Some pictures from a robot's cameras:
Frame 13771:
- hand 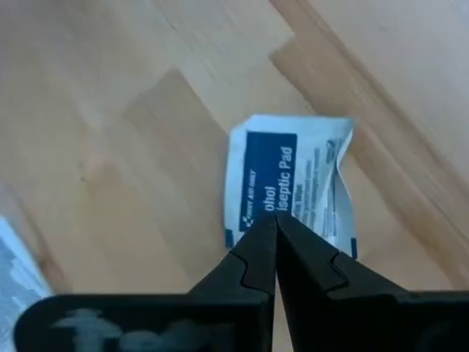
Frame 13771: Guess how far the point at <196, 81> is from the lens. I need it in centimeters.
Roughly 12.3 centimetres
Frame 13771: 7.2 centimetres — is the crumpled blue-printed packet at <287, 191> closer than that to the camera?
No
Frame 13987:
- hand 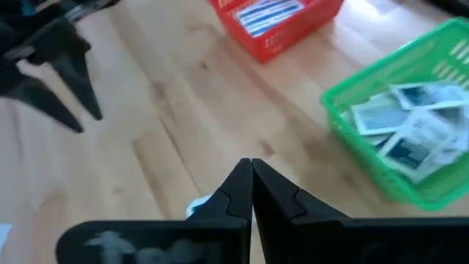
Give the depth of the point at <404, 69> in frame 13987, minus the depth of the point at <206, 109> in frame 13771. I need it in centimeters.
11.1 centimetres
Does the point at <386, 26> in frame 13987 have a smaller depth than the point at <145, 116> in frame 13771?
No
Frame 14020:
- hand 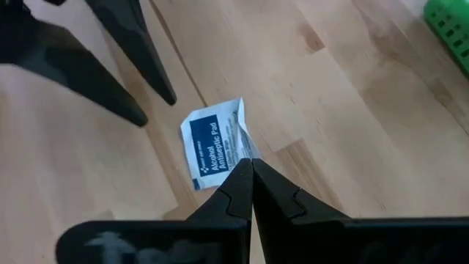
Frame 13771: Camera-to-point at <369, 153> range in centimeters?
Roughly 11.0 centimetres
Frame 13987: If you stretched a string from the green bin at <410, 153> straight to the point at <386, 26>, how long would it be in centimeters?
Roughly 19.2 centimetres
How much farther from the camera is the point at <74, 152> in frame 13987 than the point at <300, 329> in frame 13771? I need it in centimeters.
21.2 centimetres
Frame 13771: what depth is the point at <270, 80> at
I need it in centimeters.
Roughly 11.8 centimetres
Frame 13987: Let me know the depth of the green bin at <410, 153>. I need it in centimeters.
Roughly 18.5 centimetres
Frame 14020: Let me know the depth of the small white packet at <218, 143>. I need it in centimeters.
Roughly 15.3 centimetres
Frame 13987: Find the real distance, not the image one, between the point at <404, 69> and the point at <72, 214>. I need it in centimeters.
Roughly 37.5 centimetres
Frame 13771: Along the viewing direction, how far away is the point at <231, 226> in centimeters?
Roughly 11.7 centimetres
